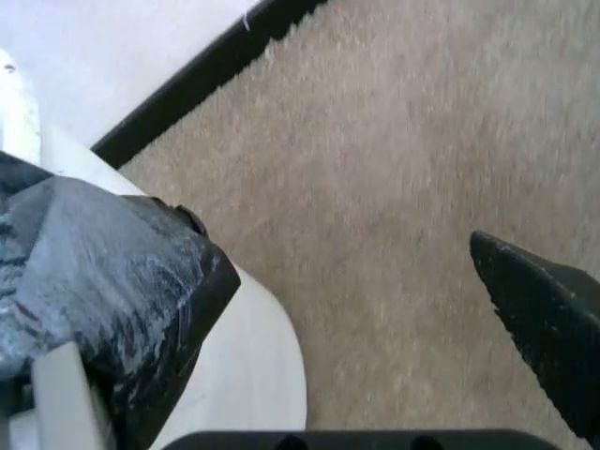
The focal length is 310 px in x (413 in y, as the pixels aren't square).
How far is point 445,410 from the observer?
0.256 metres

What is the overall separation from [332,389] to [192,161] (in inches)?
12.82

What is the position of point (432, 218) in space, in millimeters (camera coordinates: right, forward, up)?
(133, 297, 6)

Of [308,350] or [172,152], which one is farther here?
[172,152]

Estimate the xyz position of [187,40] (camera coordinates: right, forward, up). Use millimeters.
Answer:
(-154, 427, 197)

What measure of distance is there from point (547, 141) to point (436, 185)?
0.312 ft

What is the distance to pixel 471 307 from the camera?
0.265 metres

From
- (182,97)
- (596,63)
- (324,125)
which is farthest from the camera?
(182,97)

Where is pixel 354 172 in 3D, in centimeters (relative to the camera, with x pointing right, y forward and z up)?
(6.6, 34.6, 4.6)

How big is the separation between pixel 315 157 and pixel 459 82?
0.167 m

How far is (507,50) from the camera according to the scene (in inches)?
11.87

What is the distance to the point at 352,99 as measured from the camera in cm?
37.1

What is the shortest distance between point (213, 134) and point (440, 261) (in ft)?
1.128

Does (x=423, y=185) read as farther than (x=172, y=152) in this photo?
No

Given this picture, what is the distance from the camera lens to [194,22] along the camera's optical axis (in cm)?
41.1

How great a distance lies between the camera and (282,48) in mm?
442

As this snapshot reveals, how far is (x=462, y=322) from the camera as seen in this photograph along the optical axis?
0.266 m

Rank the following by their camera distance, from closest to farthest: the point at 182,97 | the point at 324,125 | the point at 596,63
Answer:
the point at 596,63 → the point at 324,125 → the point at 182,97

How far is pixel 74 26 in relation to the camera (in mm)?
376

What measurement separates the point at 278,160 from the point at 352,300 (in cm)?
17.0

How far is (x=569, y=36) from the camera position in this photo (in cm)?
27.9

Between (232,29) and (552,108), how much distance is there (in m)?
0.380

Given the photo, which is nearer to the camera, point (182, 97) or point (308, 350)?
point (308, 350)
